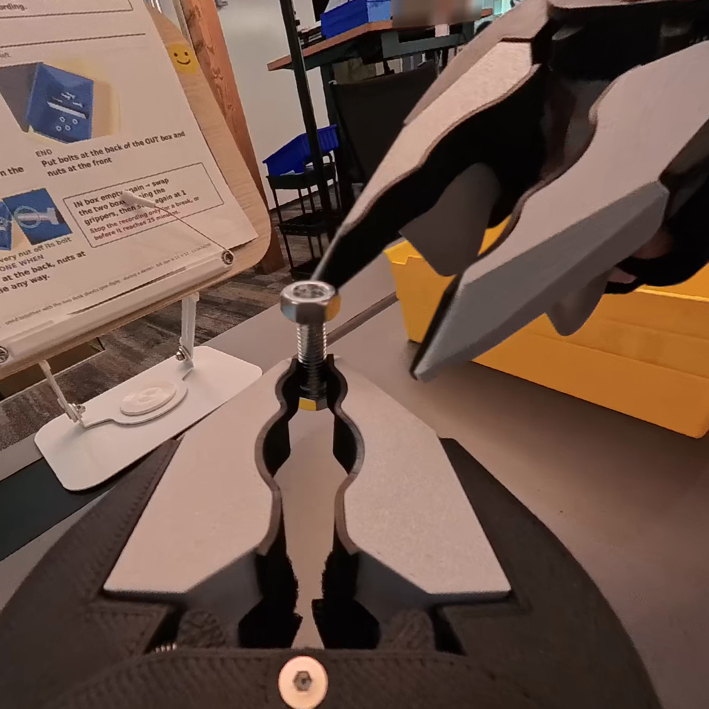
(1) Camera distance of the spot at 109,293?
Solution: 31.3cm
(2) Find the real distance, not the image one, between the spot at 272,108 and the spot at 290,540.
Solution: 580.8cm
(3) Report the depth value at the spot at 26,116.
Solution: 29.7cm
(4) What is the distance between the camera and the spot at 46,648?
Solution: 4.9cm
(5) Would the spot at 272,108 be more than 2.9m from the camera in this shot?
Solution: Yes
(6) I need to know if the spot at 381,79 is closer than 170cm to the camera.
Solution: Yes
